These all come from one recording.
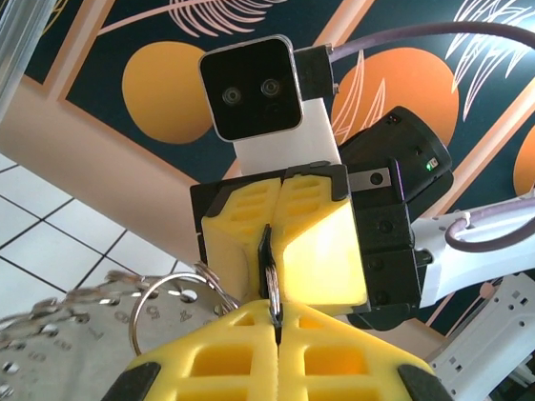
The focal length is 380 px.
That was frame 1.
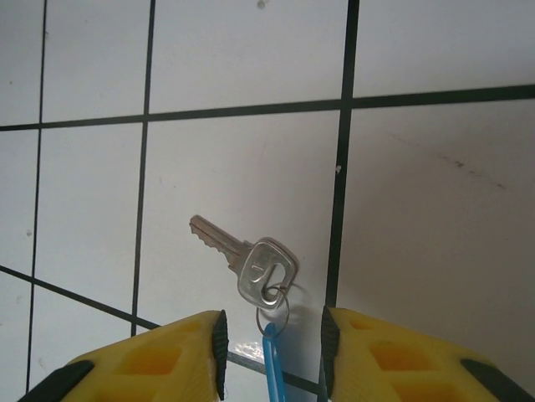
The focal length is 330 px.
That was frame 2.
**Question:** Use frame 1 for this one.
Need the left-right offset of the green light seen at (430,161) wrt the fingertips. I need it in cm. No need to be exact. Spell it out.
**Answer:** ten centimetres to the right

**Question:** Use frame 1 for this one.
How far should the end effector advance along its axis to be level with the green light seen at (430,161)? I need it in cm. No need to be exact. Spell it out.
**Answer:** fifteen centimetres

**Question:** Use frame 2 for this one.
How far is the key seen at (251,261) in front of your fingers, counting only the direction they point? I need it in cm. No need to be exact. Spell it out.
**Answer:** four centimetres

